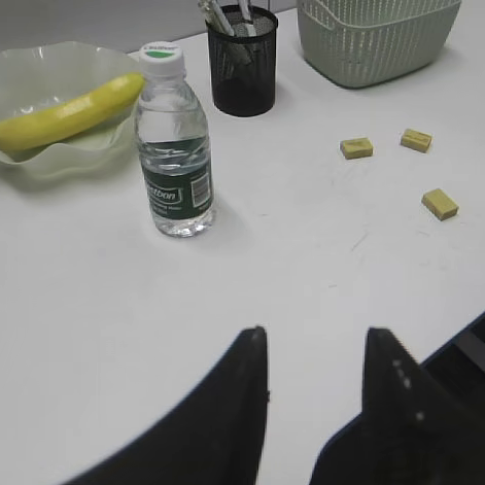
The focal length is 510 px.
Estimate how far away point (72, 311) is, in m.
0.413
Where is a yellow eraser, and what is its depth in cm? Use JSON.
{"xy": [442, 206], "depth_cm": 51.3}
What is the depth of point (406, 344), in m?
0.411
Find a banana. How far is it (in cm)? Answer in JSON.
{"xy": [48, 126], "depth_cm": 53.0}
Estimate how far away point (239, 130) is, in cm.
59.9
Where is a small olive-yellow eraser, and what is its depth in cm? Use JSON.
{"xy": [414, 139], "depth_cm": 58.7}
